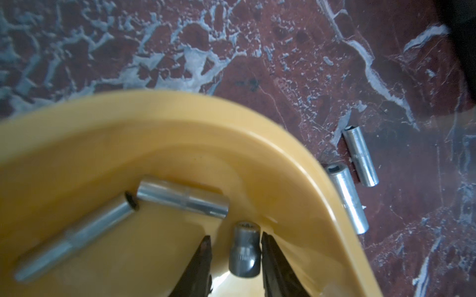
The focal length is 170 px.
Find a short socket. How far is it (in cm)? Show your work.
Pixel: (243, 253)
Edge pixels: (230, 249), (260, 250)
Size in pixels = sqrt((260 - 230)^2 + (250 - 249)^2) = 30 px
Physical size ≈ 1.6 cm
Depth = focal length * physical size / size in pixels = 170 * 1.6 / 30 = 9.1 cm
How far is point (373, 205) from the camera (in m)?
0.146
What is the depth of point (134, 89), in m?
0.090
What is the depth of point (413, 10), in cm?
16.5
